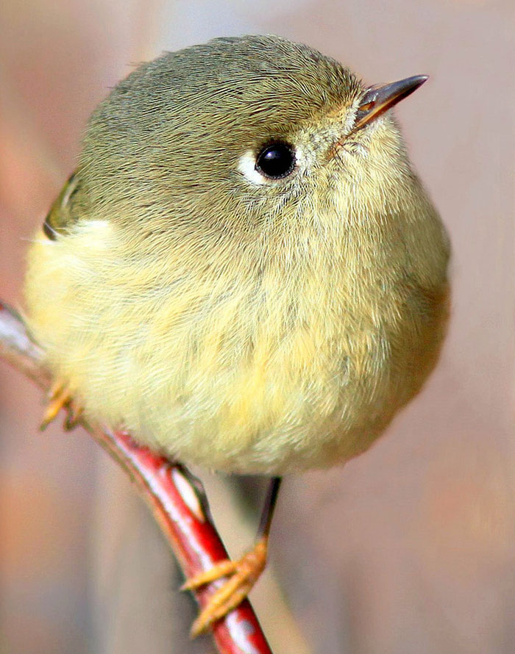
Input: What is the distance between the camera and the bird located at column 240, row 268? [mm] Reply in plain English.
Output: It's about 141 millimetres away.
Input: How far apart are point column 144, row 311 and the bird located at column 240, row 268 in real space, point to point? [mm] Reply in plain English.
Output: About 13 millimetres, straight-line.
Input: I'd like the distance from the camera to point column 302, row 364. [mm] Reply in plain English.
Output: 142 millimetres.
